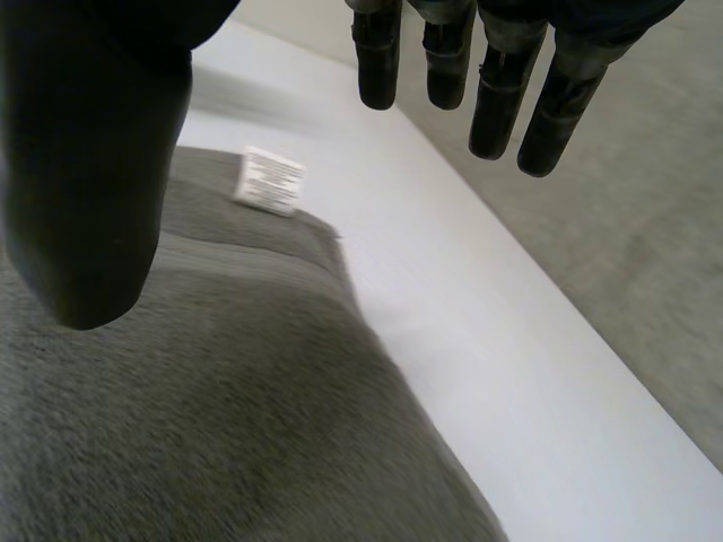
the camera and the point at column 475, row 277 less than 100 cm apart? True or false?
True
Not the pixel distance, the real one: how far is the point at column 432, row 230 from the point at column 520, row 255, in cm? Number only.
16.6
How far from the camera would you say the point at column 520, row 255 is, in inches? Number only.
25.0
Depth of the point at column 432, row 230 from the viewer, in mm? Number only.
552
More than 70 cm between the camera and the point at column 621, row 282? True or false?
False
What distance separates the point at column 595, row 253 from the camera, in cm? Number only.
59.5
